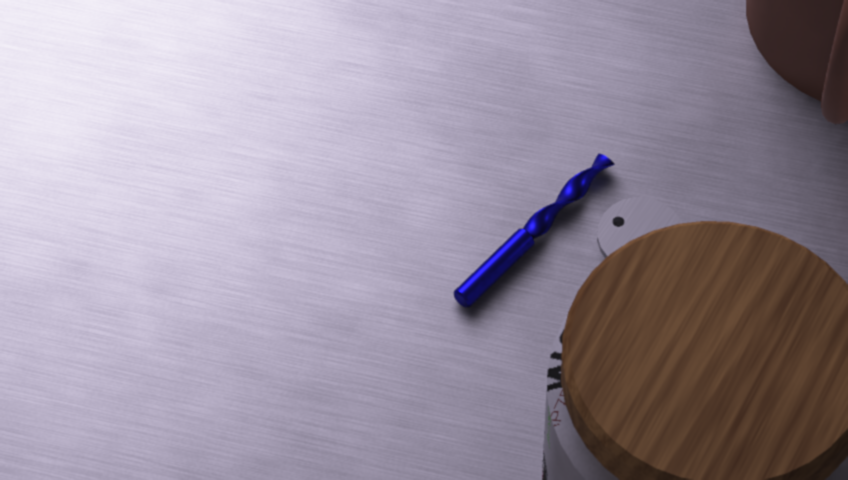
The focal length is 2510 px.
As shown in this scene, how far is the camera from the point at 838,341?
2.105 feet

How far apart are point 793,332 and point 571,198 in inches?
7.00

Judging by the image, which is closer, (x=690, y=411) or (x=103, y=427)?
(x=690, y=411)

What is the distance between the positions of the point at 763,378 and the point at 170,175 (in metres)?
0.26

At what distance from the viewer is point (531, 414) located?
77.6 cm

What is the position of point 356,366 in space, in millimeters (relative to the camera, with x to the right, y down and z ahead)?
(-21, 40, 786)

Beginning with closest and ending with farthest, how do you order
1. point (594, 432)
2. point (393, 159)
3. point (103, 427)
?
1. point (594, 432)
2. point (103, 427)
3. point (393, 159)

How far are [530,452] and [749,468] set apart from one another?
15.4cm

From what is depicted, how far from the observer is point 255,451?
30.34 inches

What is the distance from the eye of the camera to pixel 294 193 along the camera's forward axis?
82.1cm

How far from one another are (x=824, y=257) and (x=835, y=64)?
0.242 feet

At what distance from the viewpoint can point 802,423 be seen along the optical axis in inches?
24.78

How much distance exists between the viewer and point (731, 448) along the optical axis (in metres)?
0.63

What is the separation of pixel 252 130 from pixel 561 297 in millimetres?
120

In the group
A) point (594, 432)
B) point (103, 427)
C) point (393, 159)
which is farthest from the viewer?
point (393, 159)

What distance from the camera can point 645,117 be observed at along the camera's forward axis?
835 millimetres

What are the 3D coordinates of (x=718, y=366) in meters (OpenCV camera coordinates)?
(0.075, 0.032, 0.638)

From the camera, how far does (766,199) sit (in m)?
0.82

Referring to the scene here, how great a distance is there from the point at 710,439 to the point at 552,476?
6.2 centimetres

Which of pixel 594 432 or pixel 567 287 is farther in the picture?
pixel 567 287

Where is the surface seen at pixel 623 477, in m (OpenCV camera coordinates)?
(0.050, 0.060, 0.633)

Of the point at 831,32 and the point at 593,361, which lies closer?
the point at 593,361

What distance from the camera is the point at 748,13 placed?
0.85 m
